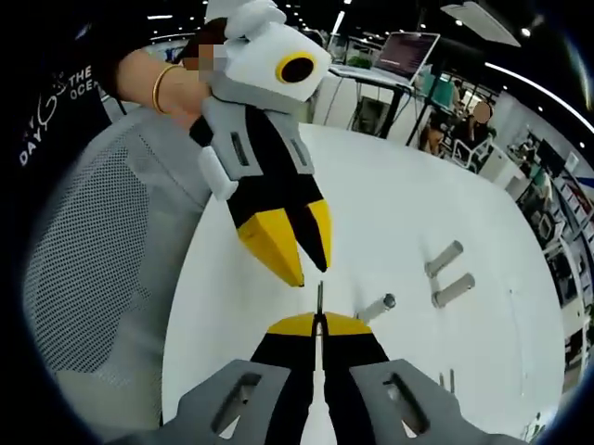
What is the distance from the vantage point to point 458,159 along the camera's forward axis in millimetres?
1712

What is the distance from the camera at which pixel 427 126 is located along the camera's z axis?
65.95 inches

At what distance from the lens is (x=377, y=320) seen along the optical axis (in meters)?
0.190

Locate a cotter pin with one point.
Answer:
(319, 295)

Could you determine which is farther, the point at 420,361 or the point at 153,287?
the point at 153,287

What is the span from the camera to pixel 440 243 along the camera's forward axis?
279 millimetres

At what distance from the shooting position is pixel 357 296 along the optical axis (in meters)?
0.205

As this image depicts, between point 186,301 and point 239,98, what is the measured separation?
0.634ft

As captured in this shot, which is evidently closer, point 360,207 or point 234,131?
point 234,131

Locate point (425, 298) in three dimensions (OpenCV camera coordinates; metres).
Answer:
(0.151, 0.095, 0.212)

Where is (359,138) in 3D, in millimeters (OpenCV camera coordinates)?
(131, -230, 468)

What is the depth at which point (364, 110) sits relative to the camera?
1.969m

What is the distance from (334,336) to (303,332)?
0.61 inches

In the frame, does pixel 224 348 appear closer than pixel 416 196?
Yes

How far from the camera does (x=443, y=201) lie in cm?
36.2

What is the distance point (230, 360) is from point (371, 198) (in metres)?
0.302

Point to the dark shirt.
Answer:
(57, 97)

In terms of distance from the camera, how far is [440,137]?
1.564m

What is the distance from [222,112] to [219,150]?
3.0 cm
